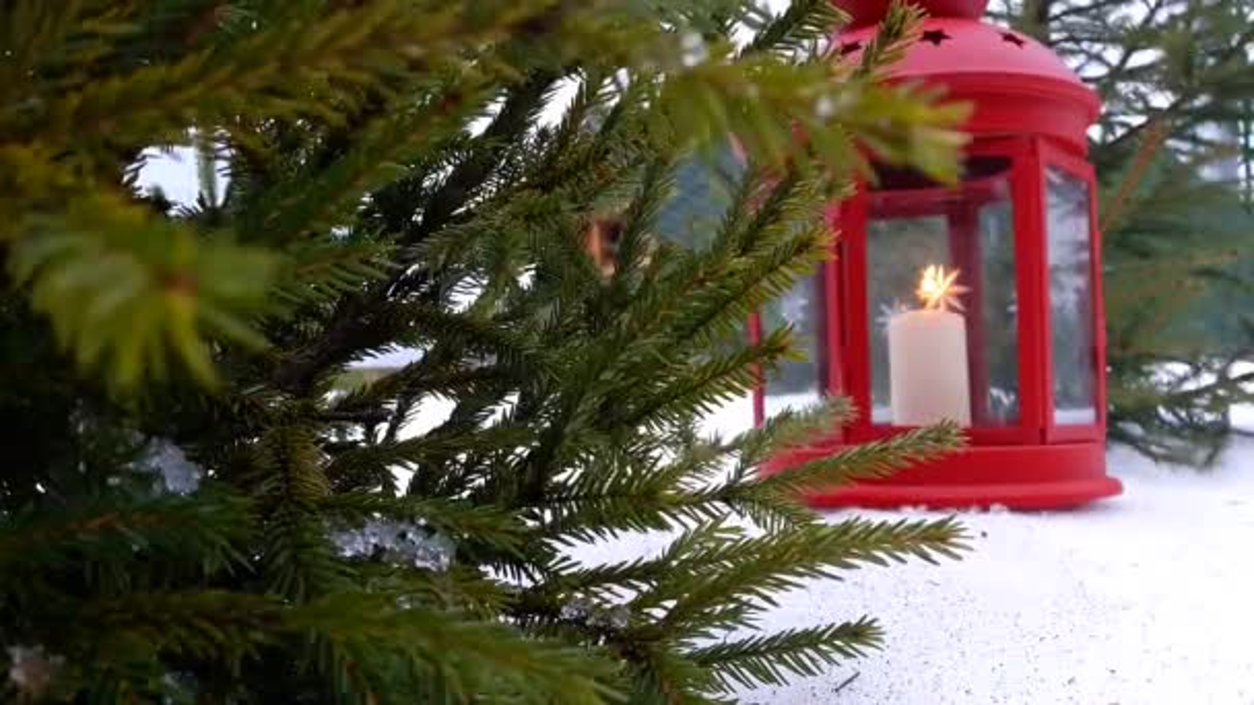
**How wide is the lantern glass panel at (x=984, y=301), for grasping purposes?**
I'd say 8.1 cm.

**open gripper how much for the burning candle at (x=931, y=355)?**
Close to 4.1 cm.

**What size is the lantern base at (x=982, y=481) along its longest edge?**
I'd guess 17.4 cm.

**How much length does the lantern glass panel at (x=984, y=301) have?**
14.2 cm end to end.

